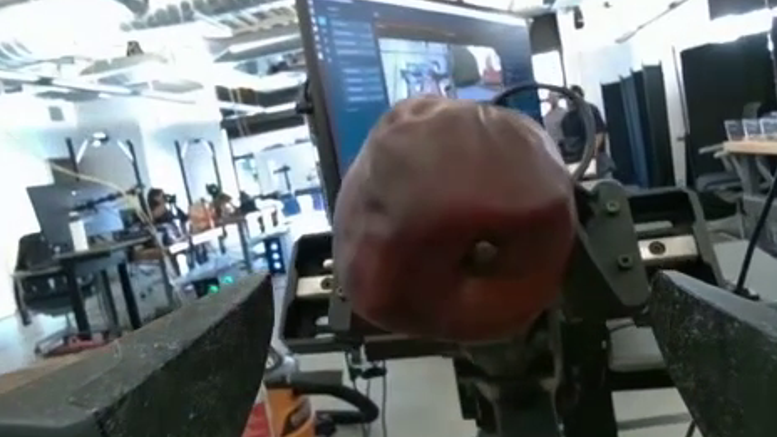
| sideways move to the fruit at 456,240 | left: 0.3 centimetres |
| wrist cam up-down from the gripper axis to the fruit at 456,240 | up: 0.5 centimetres |
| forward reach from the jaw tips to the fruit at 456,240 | 1.8 centimetres |
